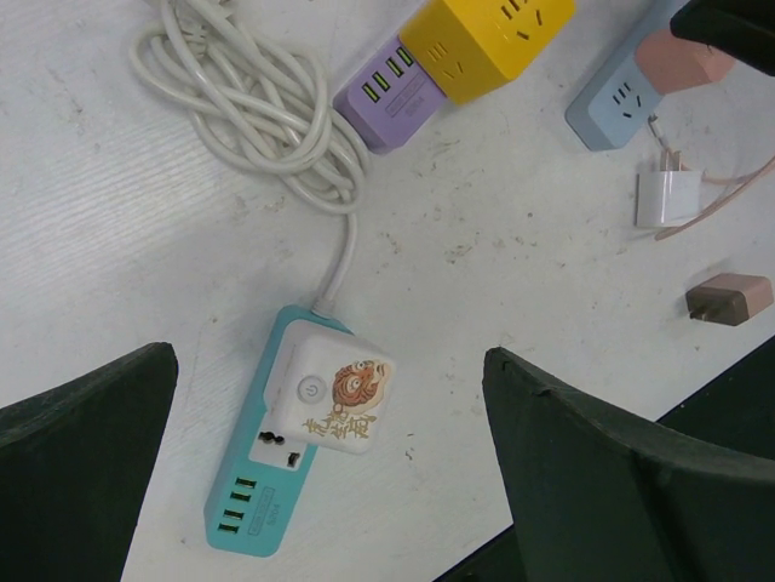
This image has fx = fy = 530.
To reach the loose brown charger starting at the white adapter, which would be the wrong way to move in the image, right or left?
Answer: Left
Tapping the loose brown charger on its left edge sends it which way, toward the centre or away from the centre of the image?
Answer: Away from the centre
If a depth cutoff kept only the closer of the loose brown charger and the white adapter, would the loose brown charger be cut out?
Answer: Yes
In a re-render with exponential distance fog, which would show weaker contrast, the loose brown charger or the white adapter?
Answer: The loose brown charger
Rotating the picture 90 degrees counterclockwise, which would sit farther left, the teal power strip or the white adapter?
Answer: The white adapter
